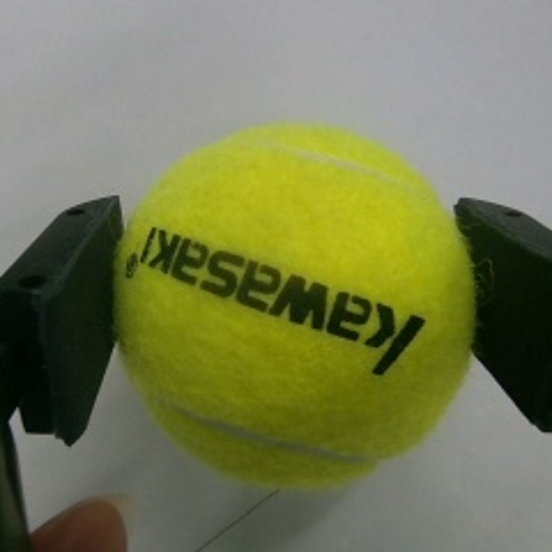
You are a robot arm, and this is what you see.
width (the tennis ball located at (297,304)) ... 6.6 cm
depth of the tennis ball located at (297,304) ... 7.9 cm
